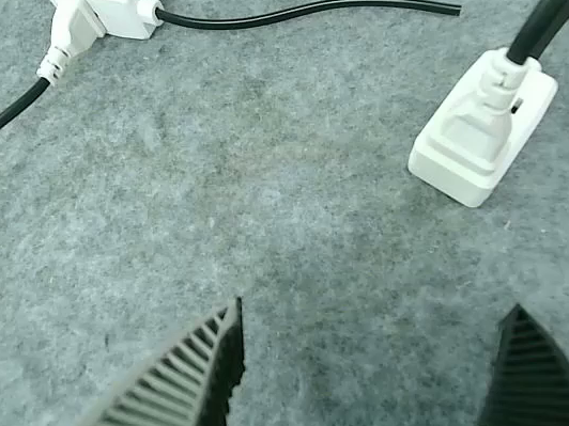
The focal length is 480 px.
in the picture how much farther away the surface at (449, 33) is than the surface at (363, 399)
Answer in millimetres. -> 31 millimetres
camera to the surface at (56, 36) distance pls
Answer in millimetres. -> 191 millimetres
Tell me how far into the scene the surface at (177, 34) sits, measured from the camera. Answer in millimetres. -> 197 millimetres
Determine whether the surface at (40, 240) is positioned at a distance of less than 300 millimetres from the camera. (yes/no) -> yes
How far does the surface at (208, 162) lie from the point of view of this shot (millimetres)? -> 176 millimetres
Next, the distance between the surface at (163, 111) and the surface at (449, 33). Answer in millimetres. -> 108 millimetres
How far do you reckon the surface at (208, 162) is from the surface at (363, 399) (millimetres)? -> 96 millimetres
